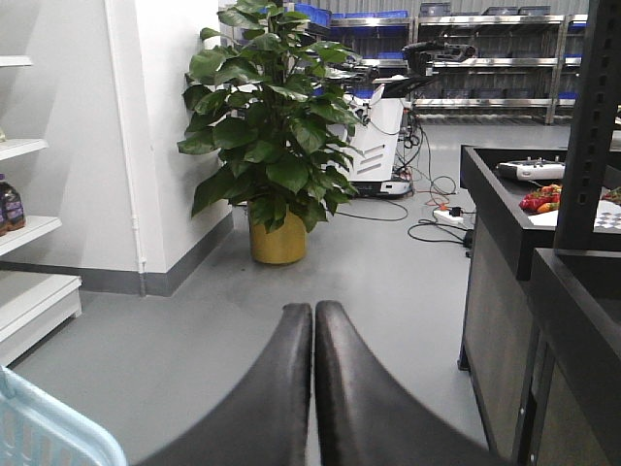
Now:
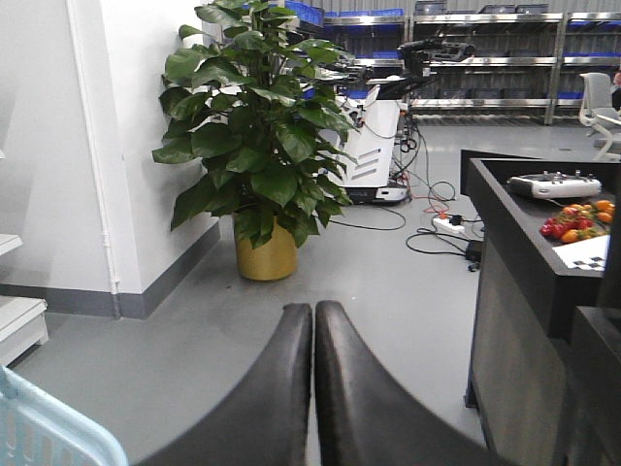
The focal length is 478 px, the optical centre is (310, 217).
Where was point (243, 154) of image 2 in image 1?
[259, 146]
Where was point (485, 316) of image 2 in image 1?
[476, 285]
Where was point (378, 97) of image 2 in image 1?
[383, 96]
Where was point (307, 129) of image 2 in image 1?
[318, 123]
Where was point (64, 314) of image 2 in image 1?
[94, 292]
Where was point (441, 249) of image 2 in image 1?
[440, 238]
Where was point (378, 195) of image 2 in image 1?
[383, 189]
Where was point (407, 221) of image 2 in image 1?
[409, 213]
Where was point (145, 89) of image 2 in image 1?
[170, 87]
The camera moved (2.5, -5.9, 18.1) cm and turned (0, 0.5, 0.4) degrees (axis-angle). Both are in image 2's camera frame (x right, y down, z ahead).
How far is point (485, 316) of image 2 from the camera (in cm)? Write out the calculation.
Same point in image 1: (476, 285)
Lens distortion: small
Corrected for the turn = (476, 285) rotated by (0, -0.5, -0.4) degrees = (472, 284)
Parallax in y = 284 − 316 = -32 px
Pixels from centre = 284 − 217 = 67 px
Depth = (focal length × move down − pixels from centre × move ahead) ÷ parallax = (478 × (-5.9) − 67 × 18.1) ÷ (-32) = (-2820.2 − 1212.7) ÷ (-32) = -4032.9 ÷ (-32) = 126.0 cm
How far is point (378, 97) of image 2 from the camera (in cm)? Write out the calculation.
Same point in image 1: (383, 96)
Lens distortion: small
Corrected for the turn = (383, 96) rotated by (0, -0.5, -0.4) degrees = (378, 96)
Parallax in y = 96 − 97 = -1 px, too small to triangulate
Depth ≈ 321.6 cm
